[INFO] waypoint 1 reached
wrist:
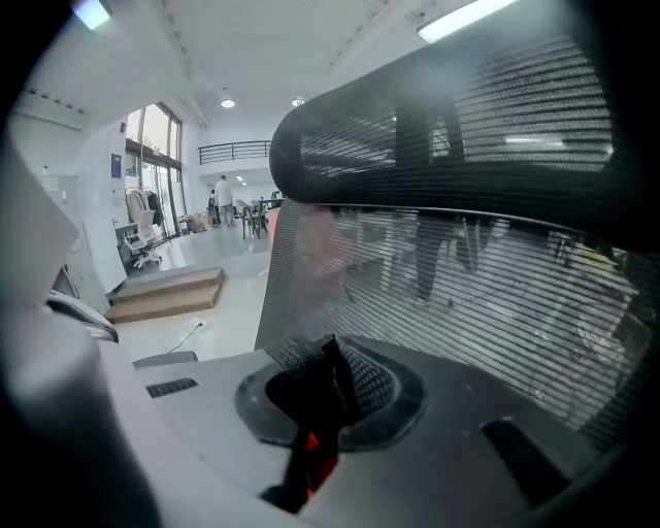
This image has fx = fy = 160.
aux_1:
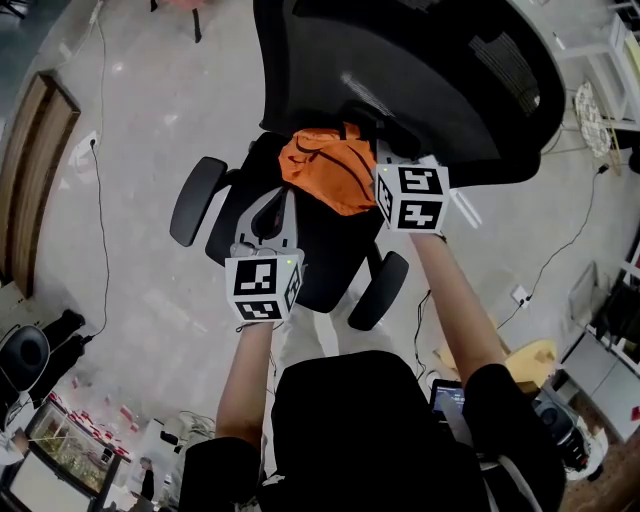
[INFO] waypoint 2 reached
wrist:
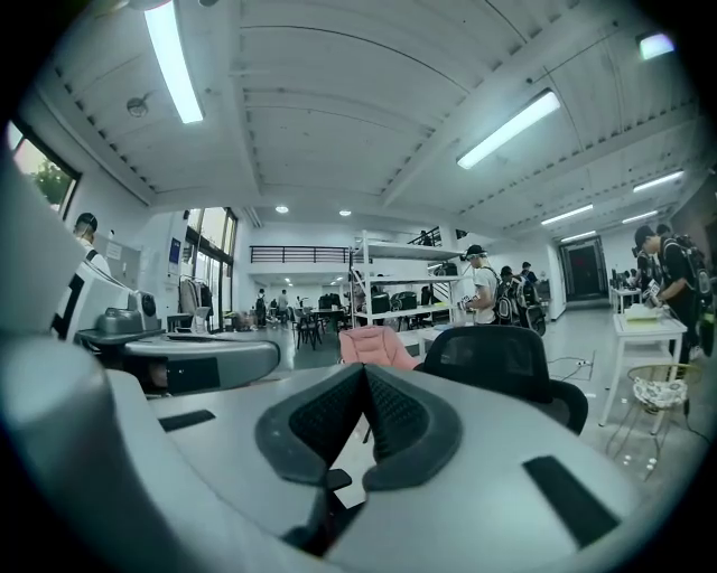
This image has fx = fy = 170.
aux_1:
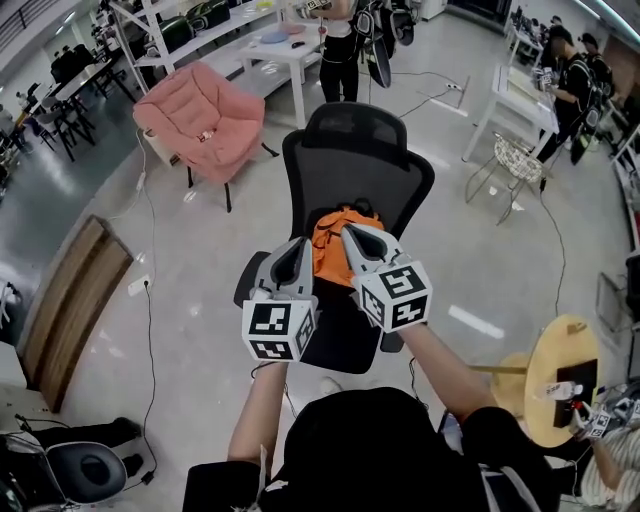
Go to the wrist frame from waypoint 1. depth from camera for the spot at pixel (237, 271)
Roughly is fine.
The distance from the camera to the spot at pixel (237, 271) is 1968 millimetres.
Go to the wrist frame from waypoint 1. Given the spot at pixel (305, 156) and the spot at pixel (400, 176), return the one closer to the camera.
Of the two, the spot at pixel (305, 156) and the spot at pixel (400, 176), the one nearest the camera is the spot at pixel (400, 176).
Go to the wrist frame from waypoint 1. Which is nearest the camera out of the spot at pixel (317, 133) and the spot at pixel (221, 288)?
Of the two, the spot at pixel (317, 133) and the spot at pixel (221, 288), the one nearest the camera is the spot at pixel (317, 133).
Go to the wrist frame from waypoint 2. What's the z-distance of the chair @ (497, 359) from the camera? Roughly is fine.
The camera is separated from the chair @ (497, 359) by 332 millimetres.
